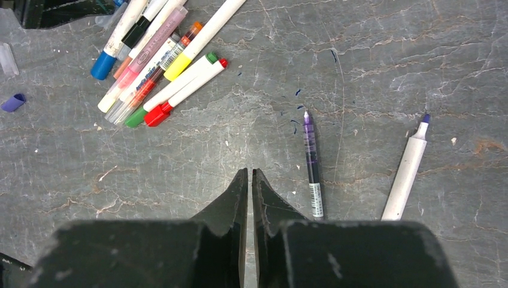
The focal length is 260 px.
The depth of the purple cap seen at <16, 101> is 12.9 inches.
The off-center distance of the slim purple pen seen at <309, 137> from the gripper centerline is 2.0 inches right.
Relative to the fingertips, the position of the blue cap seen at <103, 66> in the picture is higher.
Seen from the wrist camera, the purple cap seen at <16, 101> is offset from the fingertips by 11.8 inches left.
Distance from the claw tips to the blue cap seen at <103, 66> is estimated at 9.2 inches.
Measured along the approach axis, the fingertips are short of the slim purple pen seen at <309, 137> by 2.6 inches.
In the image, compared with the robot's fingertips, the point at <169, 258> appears lower.
